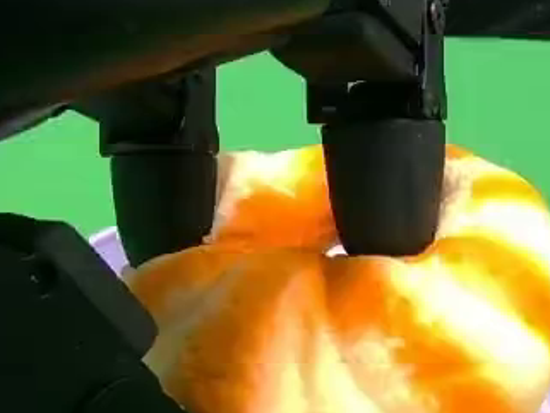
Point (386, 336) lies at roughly 110 mm from the camera.
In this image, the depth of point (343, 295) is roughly 115 mm.
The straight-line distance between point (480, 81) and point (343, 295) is 341 mm.
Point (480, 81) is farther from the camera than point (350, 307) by 306 mm.
